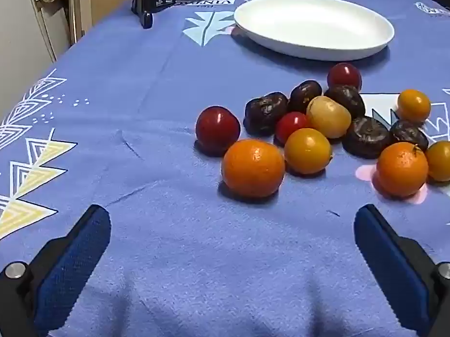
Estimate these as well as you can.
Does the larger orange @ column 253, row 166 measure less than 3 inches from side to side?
Yes
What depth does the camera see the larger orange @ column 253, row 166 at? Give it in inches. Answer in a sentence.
The depth is 7.9 inches.
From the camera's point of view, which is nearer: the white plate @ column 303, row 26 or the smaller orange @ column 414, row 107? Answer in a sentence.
The closer one is the smaller orange.
